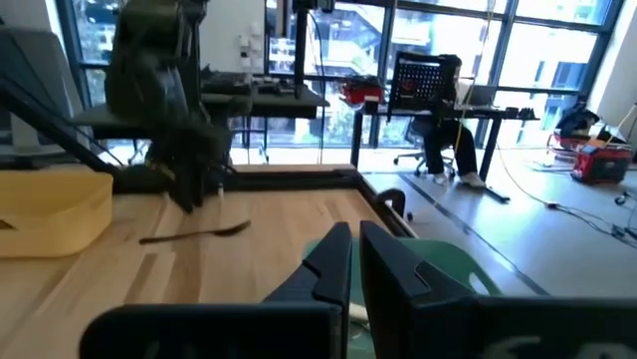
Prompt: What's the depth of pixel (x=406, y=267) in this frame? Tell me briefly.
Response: It's about 0.071 m away.

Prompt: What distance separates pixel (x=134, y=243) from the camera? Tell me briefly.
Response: Maybe 0.503 m.

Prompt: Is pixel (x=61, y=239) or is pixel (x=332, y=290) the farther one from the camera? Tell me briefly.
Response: Pixel (x=61, y=239) sits farther back.

